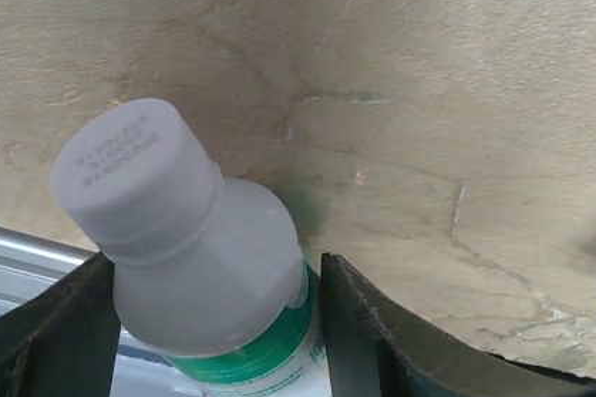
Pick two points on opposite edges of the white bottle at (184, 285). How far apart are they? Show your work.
True span ~ 4.4 cm
Edge pixels: (121, 319), (295, 228)
Apparent span = sqrt((295 - 121)**2 + (319 - 228)**2) = 196 px
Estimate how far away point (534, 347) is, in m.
0.19
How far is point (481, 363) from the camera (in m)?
0.07
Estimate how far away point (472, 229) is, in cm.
14.6
